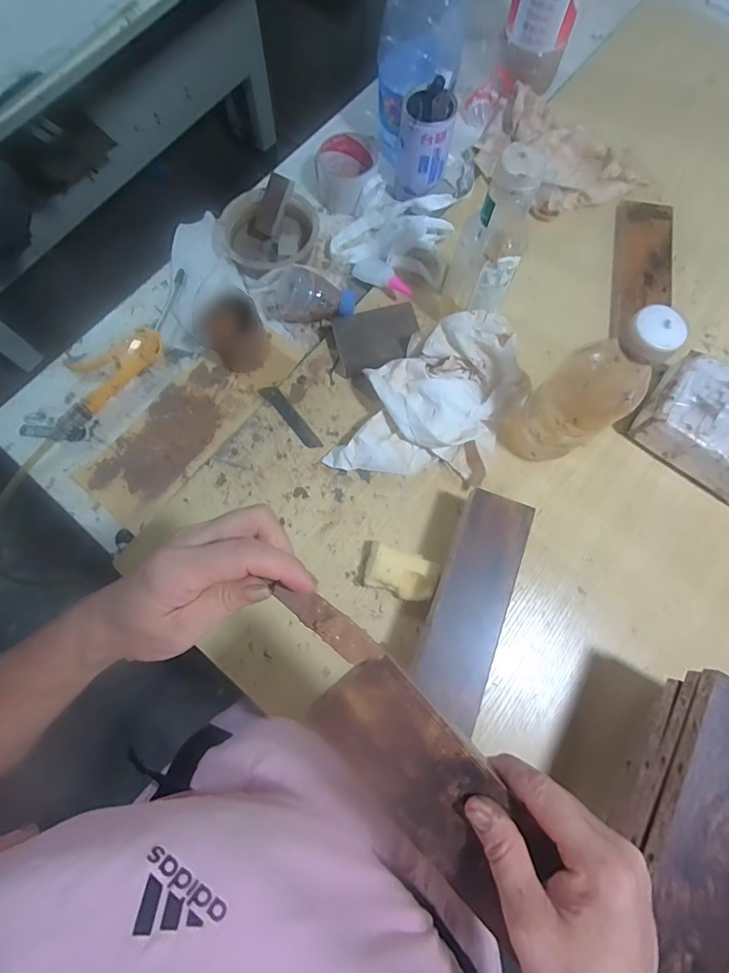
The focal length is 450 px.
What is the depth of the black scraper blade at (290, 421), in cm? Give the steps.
Edges: (265, 387), (318, 448)
True size ≈ 9.5 cm
Size in pixels = √((318 - 265)² + (448 - 387)²) = 81 px
Distance from the camera = focal length · true size / size in pixels = 450 · 9.5 / 81 = 52.8 cm
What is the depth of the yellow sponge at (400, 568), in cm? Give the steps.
Edges: (364, 561), (436, 586)
True size ≈ 7.9 cm
Size in pixels = √((436 - 364)² + (586 - 561)²) = 76 px
Distance from the camera = focal length · true size / size in pixels = 450 · 7.9 / 76 = 46.8 cm
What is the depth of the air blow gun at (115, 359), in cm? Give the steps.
Edges: (184, 270), (28, 436)
True size ≈ 28.5 cm
Size in pixels = √((184 - 28)² + (436 - 270)²) = 228 px
Distance from the camera = focal length · true size / size in pixels = 450 · 28.5 / 228 = 56.2 cm
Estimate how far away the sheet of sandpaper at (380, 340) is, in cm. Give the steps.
Edges: (335, 347), (418, 329)
True size ≈ 10.2 cm
Size in pixels = √((418 - 335)² + (347 - 329)²) = 85 px
Distance from the camera = focal length · true size / size in pixels = 450 · 10.2 / 85 = 54.0 cm
